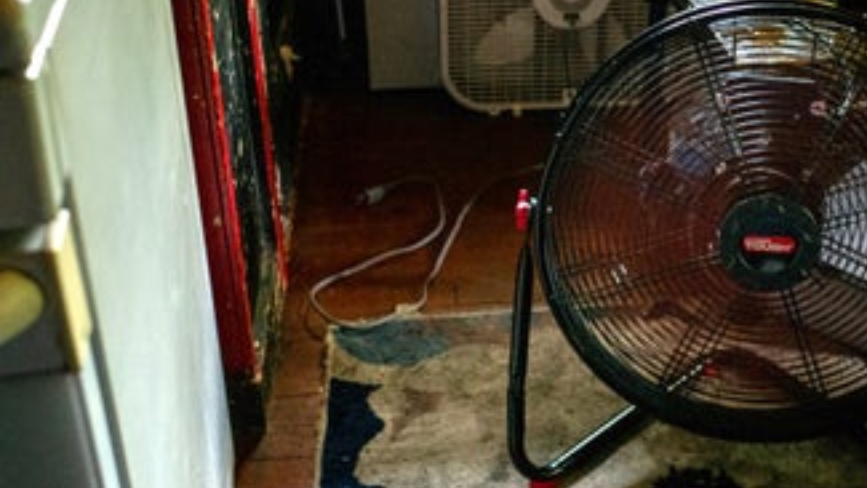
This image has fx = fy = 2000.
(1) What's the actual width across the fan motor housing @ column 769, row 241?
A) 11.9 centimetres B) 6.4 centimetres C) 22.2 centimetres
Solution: A
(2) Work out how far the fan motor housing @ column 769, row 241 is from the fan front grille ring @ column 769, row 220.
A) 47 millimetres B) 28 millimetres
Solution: B
